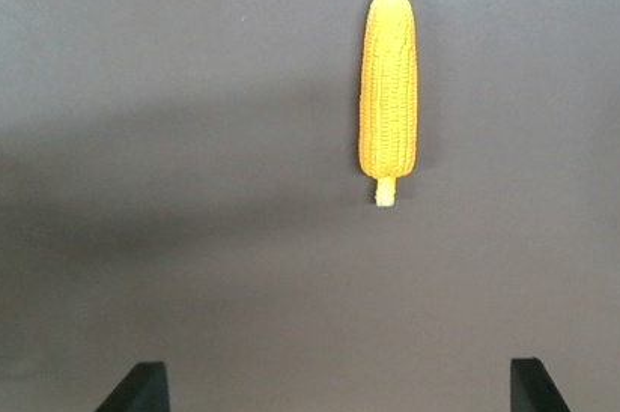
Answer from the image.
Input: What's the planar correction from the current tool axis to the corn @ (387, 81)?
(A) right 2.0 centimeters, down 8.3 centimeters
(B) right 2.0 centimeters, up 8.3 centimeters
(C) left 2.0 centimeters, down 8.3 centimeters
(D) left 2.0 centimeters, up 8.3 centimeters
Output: (B)
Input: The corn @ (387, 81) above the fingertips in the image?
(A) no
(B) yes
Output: (B)
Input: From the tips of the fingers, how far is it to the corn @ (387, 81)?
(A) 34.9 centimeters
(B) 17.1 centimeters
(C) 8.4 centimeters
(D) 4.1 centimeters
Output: (A)
